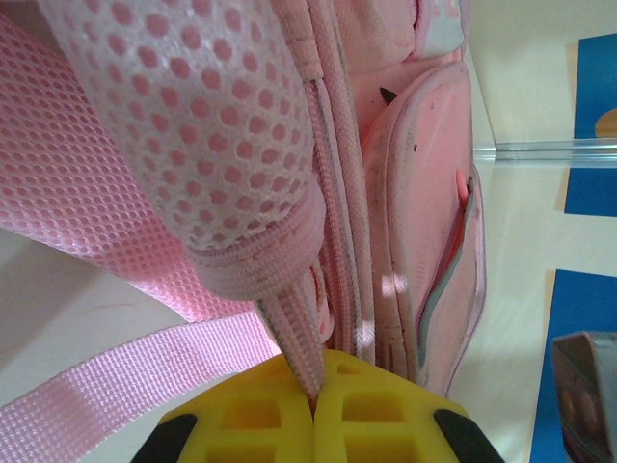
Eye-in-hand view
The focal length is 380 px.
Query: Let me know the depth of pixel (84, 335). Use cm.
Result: 14.8cm
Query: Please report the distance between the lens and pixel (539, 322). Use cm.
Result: 67.9cm
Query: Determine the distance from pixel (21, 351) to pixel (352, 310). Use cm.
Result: 11.9cm
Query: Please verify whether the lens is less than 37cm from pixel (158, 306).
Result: Yes
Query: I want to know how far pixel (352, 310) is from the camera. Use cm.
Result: 9.9cm
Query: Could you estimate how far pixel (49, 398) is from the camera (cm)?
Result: 11.9cm
